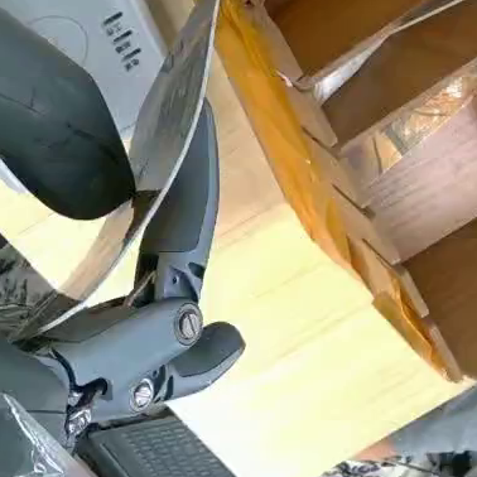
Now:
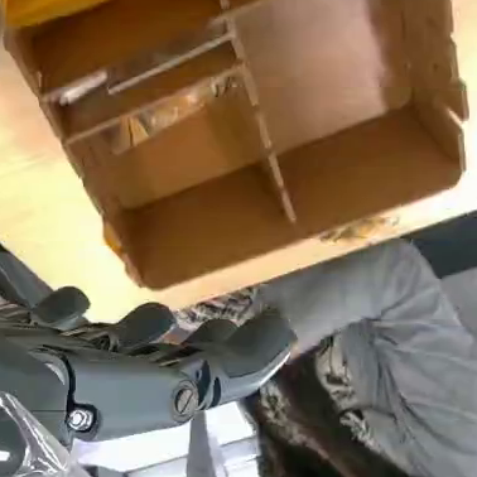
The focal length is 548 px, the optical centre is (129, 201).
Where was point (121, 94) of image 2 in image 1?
[399, 72]
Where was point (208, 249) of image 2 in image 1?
out of view
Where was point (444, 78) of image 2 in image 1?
out of view
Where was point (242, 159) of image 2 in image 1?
out of view
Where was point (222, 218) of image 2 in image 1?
out of view
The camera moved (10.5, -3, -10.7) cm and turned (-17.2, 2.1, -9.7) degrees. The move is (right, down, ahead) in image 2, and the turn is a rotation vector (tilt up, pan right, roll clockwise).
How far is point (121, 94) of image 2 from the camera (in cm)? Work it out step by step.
Match in image 1: (399, 72)
Lens distortion: small
Without the rotation = (399, 72) rotated by (17.2, -2.1, 9.7) degrees = (437, -62)
Shift in x = 437 - 121 = 316 px
Pixels from centre = 437 - 129 = 308 px
Depth = (focal length * move right - pixels from centre * move ahead) / shift = (548 * 10.5 - 308 * (-10.7)) / 316 = (5754 - (-3295.6)) / 316 = 9049.6 / 316 = 28.6 cm
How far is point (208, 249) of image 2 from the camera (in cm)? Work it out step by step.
Match in image 1: out of view, so can't triangulate
Depth by eye ~ 32.9 cm
